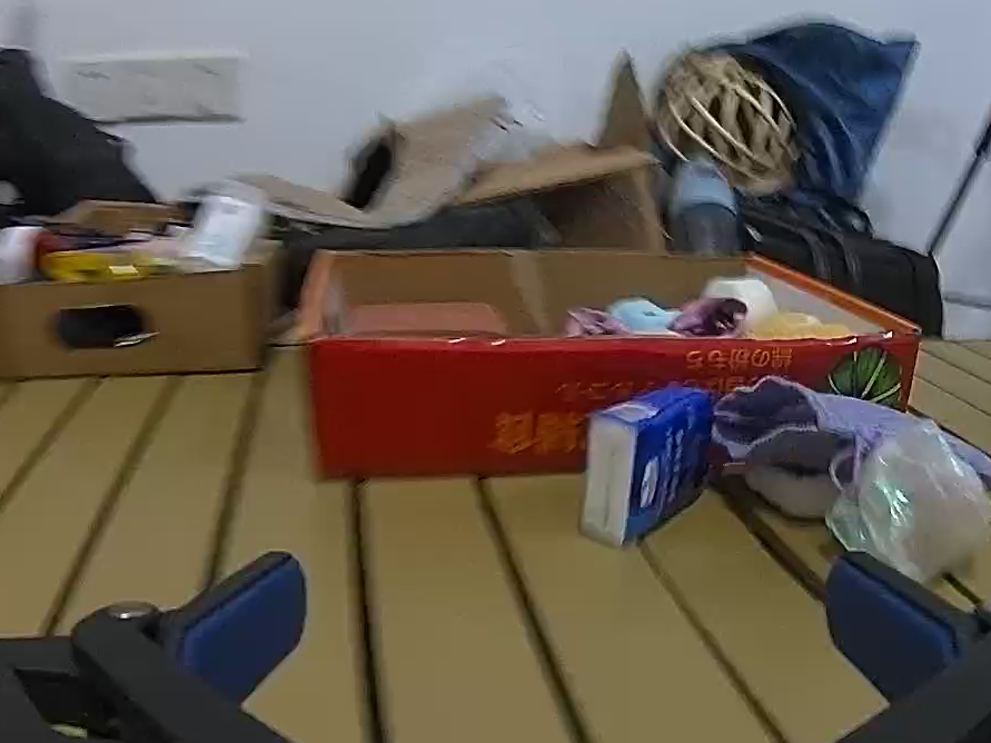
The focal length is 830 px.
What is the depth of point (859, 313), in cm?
49.1
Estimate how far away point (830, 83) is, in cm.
103.6
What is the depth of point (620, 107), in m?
0.89
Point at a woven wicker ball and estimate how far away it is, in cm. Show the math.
Position in the image: (715, 108)
Edge pixels: (661, 82), (796, 155)
Size in pixels = √((796 - 661)² + (155 - 82)²) = 153 px
Real size ≈ 20.8 cm
Depth = focal length × real size / size in pixels = 830 × 20.8 / 153 = 112.8 cm
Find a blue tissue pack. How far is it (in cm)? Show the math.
Position in the image: (646, 444)
Edge pixels: (641, 536), (652, 391)
Size in pixels = √((652 - 641)² + (536 - 391)²) = 145 px
Real size ≈ 6.3 cm
Depth = focal length × real size / size in pixels = 830 × 6.3 / 145 = 36.1 cm
